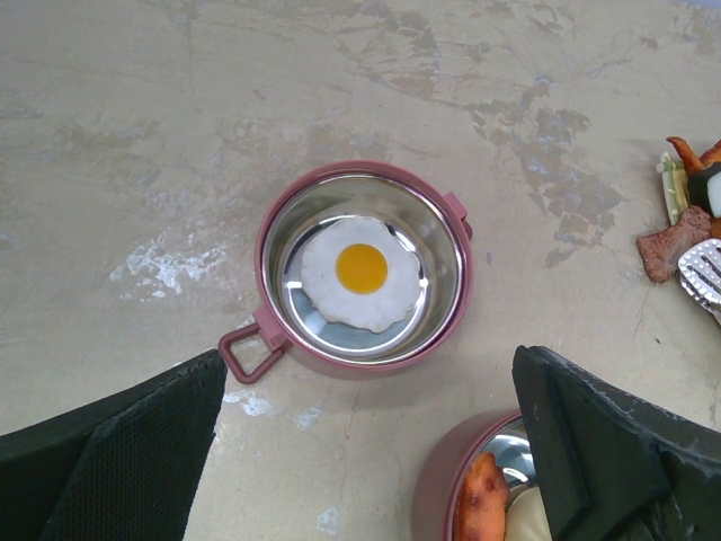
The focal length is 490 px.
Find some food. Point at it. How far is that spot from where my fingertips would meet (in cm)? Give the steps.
Where the fingertips would meet: pixel (377, 354), depth ~ 14.8 cm
Food: pixel (664, 245), depth ~ 44.2 cm
Ahead = object depth - fingertip depth = 44.2 - 14.8 = 29.4 cm
Right of the fingertips ~ 24.7 cm
Down from the fingertips ~ -5.2 cm
Distance = sqrt(ahead**2 + right**2 + down**2) = sqrt(29.4**2 + 24.7**2 + (-5.2)**2) = 38.7 cm
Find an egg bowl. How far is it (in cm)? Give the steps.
Location: (348, 191)
Edges: (256, 273), (471, 265)
Apparent size = sqrt((471 - 256)**2 + (273 - 265)**2) = 215 px
True size ~ 14.3 cm
Depth = focal length * true size / apparent size = 490 * 14.3 / 215 = 32.6 cm
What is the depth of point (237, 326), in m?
0.35
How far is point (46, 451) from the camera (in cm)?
7.3
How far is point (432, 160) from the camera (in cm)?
42.8
